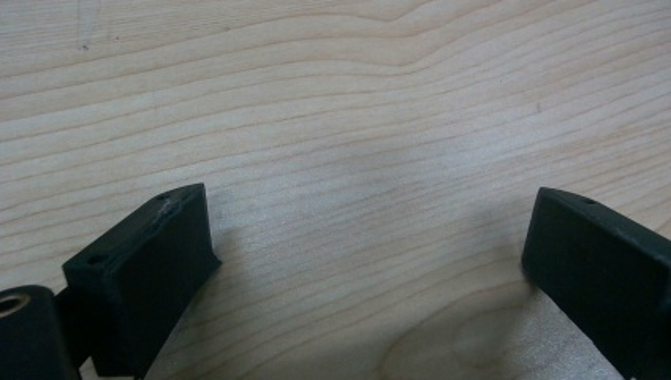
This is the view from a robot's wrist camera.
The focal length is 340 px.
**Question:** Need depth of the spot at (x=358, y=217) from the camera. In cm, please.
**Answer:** Looks like 10.4 cm.

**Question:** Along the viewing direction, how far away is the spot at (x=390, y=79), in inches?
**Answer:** Maybe 5.0 in.

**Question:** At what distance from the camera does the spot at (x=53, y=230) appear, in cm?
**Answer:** 10.3 cm.

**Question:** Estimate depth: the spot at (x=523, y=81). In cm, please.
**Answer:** 12.7 cm from the camera.

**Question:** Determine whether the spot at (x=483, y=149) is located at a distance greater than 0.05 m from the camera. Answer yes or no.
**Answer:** Yes.

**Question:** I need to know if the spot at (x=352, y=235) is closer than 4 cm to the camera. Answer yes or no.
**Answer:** No.

